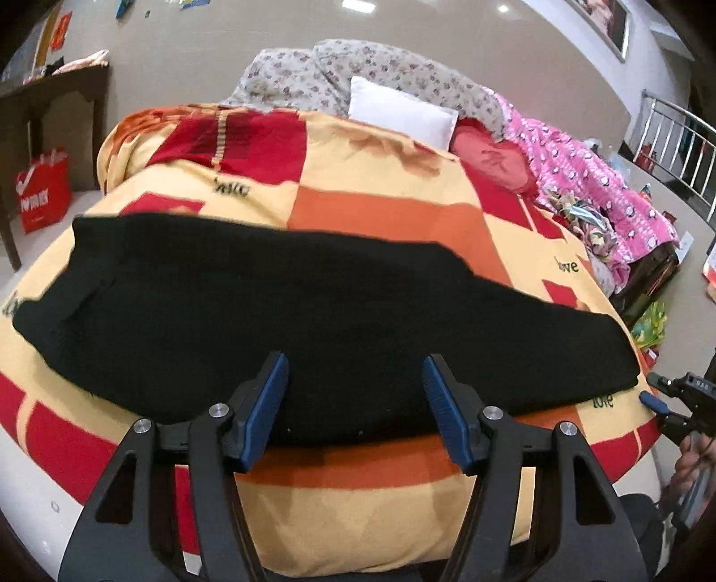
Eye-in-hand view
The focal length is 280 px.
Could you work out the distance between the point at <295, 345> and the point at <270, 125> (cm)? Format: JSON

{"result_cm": 35.0}

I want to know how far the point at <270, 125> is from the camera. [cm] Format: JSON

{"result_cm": 33.5}

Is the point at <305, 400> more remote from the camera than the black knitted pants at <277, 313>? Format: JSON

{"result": false}

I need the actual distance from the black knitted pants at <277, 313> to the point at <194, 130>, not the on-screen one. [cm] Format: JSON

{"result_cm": 36.6}

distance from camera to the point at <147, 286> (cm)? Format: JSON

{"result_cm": 12.3}

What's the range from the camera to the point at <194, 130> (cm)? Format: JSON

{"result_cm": 31.0}

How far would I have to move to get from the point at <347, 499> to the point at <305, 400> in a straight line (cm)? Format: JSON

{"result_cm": 5.1}

